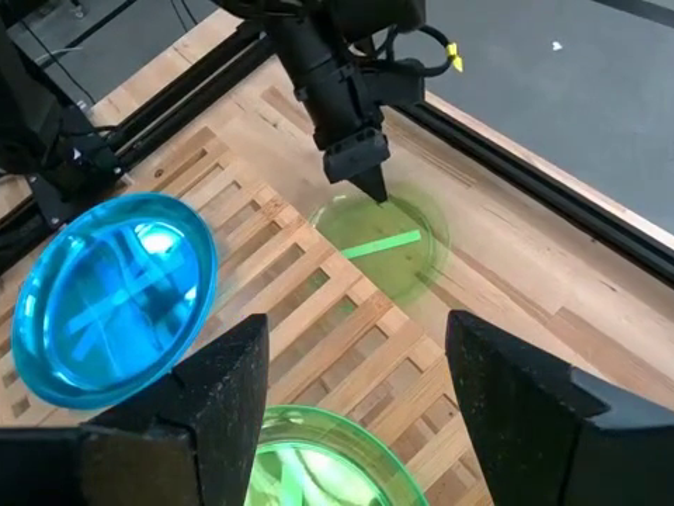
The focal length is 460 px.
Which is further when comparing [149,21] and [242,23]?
[149,21]

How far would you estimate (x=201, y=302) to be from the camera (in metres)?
0.291

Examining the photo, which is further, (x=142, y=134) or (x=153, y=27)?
(x=153, y=27)

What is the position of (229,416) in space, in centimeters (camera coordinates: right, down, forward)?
(-1.7, 2.6, 7.2)

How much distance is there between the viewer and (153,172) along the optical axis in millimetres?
377

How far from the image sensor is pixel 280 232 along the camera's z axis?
317 mm

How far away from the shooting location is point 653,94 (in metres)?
1.531

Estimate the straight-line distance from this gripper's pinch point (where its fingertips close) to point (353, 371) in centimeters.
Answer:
15.8

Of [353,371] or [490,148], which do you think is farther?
[490,148]

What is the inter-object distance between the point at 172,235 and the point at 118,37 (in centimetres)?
272.3

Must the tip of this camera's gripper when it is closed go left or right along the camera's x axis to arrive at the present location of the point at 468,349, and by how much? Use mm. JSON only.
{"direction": "right", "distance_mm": 21}

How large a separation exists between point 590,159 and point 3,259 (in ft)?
5.133

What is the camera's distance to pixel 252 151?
59.5 centimetres

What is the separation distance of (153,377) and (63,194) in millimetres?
432

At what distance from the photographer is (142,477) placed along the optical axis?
45mm

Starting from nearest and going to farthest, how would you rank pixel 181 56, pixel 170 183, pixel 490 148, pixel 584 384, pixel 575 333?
pixel 584 384 < pixel 170 183 < pixel 575 333 < pixel 490 148 < pixel 181 56

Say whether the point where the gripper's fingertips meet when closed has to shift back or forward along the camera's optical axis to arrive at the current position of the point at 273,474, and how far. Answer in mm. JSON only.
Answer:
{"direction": "forward", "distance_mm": 131}

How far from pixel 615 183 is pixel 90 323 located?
152.6cm

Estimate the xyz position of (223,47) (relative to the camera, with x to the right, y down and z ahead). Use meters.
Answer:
(-0.174, -0.316, 0.690)

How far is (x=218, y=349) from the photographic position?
0.083 metres

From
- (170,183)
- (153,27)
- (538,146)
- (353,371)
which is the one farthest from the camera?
(153,27)

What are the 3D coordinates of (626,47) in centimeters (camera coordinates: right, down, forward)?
(102.3, -72.8, 164.9)

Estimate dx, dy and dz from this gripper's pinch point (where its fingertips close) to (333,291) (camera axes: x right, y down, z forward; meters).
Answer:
(-0.008, 0.005, 0.176)

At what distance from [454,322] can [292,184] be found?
1.536ft

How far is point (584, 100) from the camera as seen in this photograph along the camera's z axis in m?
1.589

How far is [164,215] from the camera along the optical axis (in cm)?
33.1

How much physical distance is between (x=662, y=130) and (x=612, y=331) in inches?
55.19
